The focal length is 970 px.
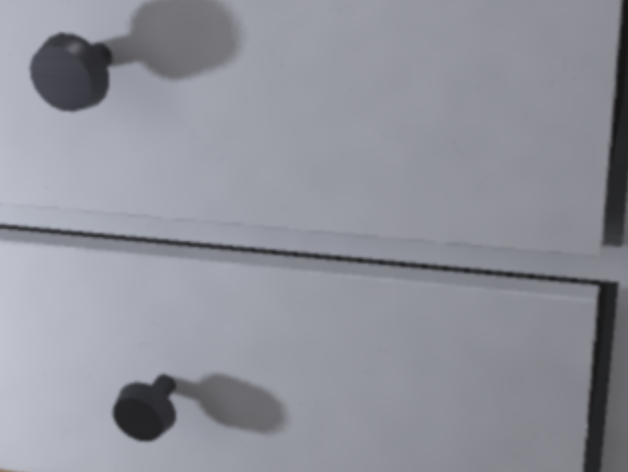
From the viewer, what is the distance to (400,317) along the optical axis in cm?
39.0

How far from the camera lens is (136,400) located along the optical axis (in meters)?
0.420

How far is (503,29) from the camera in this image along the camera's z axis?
324 mm

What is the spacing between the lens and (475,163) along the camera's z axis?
1.144ft

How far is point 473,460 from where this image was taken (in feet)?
1.353

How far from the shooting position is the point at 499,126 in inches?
13.36

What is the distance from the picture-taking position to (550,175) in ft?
1.119

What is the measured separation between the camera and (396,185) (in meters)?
0.363
